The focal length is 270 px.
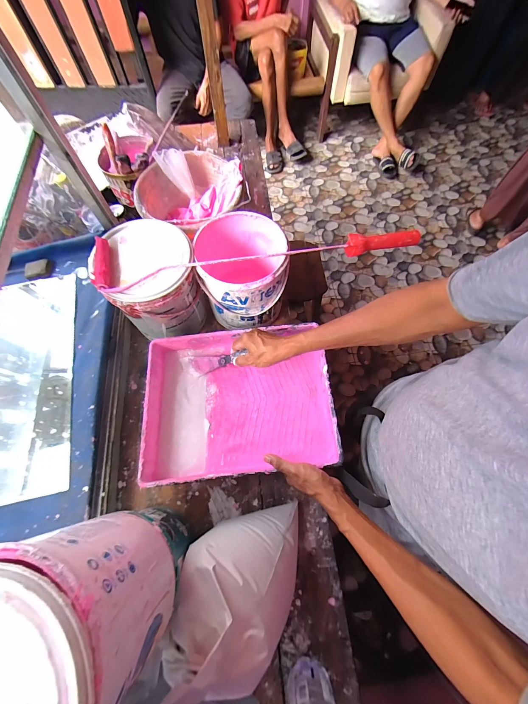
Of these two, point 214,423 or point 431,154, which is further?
point 431,154

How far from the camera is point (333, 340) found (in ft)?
1.37

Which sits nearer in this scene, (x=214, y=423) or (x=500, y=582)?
(x=500, y=582)

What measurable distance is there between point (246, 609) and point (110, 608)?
0.752 ft

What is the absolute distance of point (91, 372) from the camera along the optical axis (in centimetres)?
55.5

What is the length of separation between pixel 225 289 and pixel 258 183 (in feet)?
1.79

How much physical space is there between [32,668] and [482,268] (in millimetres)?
485

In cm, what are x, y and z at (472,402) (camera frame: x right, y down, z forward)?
(20.7, 5.0, 26.8)

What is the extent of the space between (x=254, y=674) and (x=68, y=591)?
320 mm

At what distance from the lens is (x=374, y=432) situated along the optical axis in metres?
0.45

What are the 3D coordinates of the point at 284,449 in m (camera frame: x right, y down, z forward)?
(0.038, 0.177, 0.494)

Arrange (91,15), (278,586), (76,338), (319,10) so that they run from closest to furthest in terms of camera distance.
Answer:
(278,586) < (76,338) < (91,15) < (319,10)

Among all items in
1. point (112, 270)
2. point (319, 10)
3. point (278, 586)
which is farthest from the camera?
point (319, 10)

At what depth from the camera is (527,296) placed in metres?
0.24

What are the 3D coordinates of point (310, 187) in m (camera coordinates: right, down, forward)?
(0.327, -1.167, 1.918)

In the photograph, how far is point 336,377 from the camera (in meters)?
1.40

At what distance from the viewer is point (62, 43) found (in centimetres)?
137.7

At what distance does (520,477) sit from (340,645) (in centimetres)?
47.7

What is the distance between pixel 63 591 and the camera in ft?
0.64

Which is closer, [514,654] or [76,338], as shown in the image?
[514,654]

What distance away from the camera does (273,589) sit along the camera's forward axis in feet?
1.35

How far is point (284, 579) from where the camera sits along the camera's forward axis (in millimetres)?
430

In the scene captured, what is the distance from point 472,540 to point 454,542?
0.099ft
